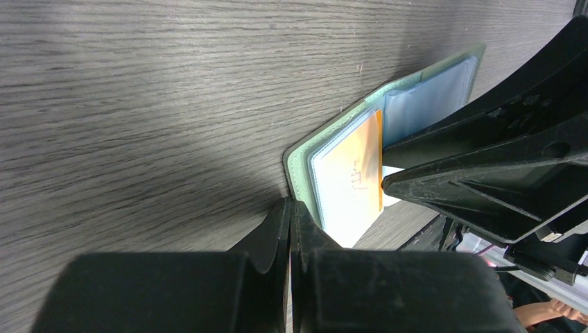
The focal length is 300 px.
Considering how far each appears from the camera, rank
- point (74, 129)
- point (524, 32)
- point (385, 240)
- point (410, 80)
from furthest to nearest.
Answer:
point (524, 32) → point (385, 240) → point (410, 80) → point (74, 129)

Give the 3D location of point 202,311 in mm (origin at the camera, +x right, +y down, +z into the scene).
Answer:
(-9, 15, 30)

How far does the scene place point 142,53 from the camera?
8.2 centimetres

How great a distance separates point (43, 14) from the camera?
6.6cm

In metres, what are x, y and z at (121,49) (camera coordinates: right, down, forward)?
(-0.045, -0.031, 0.078)

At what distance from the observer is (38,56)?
6.8 centimetres

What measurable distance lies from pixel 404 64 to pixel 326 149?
7.7cm

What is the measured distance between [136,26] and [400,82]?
0.144 metres

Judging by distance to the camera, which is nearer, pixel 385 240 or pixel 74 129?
pixel 74 129

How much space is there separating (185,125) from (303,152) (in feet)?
0.194

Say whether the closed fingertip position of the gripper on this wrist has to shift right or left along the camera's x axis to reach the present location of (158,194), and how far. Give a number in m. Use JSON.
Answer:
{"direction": "left", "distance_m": 0.043}

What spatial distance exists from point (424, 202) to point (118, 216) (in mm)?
155

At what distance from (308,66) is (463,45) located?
0.162m

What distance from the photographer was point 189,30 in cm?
8.8

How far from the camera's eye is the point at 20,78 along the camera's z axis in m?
0.067

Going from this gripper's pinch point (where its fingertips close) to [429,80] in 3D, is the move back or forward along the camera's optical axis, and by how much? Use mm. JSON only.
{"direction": "forward", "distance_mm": 44}

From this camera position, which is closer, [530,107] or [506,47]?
[530,107]

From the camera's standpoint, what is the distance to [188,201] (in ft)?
0.368

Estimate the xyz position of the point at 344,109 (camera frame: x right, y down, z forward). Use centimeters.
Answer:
(2.6, -3.0, 15.5)

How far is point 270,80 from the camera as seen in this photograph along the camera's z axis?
0.115 m

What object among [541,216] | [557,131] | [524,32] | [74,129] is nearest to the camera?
[74,129]

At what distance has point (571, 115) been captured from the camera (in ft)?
0.496

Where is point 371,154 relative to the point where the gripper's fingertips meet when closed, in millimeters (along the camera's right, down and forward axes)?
(49, -26, 28)

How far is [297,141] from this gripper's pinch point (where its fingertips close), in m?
0.032

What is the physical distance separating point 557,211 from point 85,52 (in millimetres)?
202

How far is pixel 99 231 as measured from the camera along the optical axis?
0.094 meters

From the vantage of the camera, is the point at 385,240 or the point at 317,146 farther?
the point at 385,240
